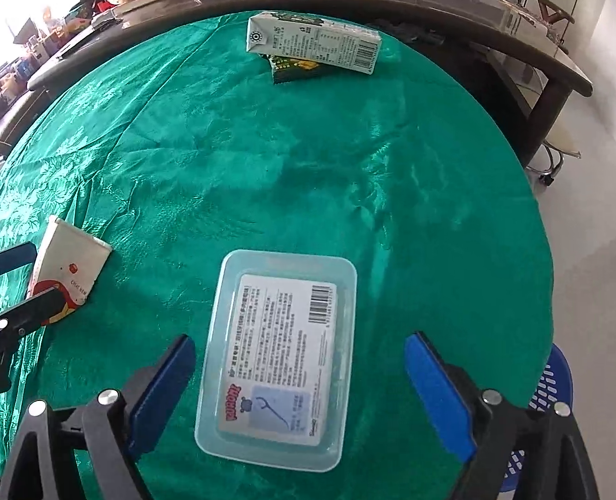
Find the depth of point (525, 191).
7.0 in

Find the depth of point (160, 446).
4.3 in

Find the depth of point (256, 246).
6.2 in

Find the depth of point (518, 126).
20.2 in

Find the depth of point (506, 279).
5.8 in

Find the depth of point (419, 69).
9.5 in

